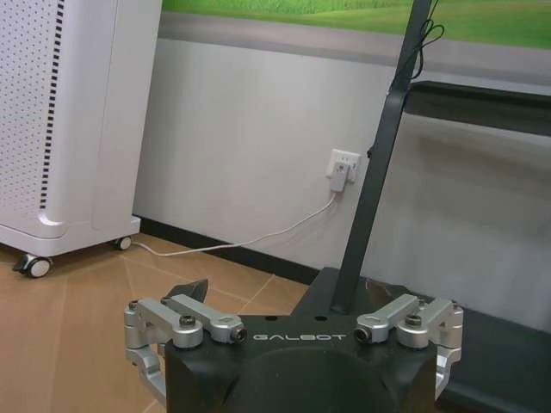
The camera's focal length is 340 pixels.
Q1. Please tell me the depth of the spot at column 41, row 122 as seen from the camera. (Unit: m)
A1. roughly 0.708 m

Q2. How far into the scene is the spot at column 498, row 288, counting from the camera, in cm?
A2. roughly 92.3 cm

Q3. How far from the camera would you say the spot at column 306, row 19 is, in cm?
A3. roughly 99.3 cm

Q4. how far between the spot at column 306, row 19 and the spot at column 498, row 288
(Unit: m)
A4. roughly 0.946 m

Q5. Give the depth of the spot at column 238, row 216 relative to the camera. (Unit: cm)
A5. roughly 112.6 cm

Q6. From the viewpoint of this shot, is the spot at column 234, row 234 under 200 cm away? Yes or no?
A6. yes

